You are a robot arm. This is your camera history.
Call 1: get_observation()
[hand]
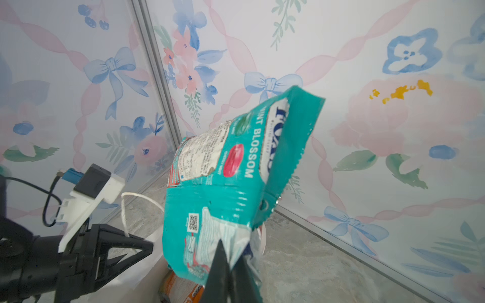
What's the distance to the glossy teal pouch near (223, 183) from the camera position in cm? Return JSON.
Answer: {"result_cm": 9.5}
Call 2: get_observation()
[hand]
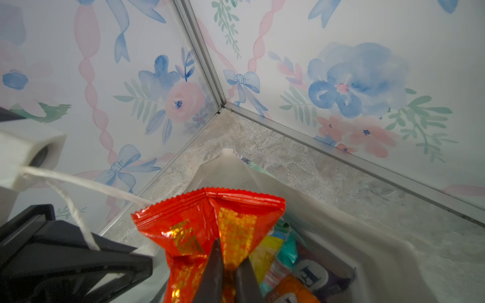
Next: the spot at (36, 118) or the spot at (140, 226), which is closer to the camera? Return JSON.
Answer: {"result": "spot at (140, 226)"}
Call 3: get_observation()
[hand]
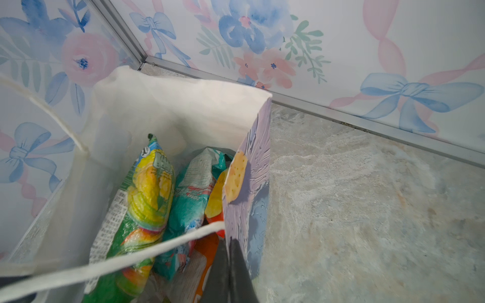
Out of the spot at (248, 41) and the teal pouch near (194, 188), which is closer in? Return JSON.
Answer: {"result": "teal pouch near (194, 188)"}
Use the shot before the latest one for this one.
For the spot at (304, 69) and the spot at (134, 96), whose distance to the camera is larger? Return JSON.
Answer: {"result": "spot at (134, 96)"}
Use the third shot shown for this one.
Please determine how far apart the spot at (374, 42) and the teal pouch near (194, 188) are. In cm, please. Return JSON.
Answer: {"result_cm": 32.6}
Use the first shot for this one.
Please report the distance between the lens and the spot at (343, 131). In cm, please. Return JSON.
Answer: {"result_cm": 36.1}
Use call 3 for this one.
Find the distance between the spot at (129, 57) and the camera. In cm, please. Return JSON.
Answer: {"result_cm": 55.1}
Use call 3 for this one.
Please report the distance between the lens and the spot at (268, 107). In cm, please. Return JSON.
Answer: {"result_cm": 13.0}
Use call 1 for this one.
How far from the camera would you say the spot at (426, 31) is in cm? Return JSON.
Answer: {"result_cm": 23.4}
